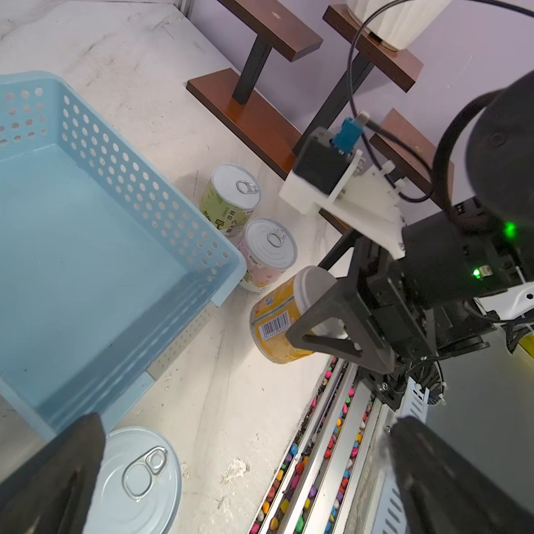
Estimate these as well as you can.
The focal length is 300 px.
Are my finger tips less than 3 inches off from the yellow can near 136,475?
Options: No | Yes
No
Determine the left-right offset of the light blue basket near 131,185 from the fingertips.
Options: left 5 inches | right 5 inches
left 5 inches
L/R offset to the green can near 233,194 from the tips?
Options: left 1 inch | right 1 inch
left 1 inch
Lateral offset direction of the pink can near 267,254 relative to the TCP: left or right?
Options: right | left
right
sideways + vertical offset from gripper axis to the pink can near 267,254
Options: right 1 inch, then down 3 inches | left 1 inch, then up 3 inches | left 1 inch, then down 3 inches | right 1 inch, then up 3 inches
right 1 inch, then down 3 inches
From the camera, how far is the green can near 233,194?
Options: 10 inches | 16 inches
16 inches
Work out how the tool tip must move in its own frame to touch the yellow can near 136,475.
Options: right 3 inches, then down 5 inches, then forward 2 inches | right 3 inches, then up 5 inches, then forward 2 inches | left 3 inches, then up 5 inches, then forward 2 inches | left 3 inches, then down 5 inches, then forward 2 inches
left 3 inches, then down 5 inches, then forward 2 inches
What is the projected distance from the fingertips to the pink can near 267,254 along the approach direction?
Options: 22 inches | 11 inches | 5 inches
11 inches
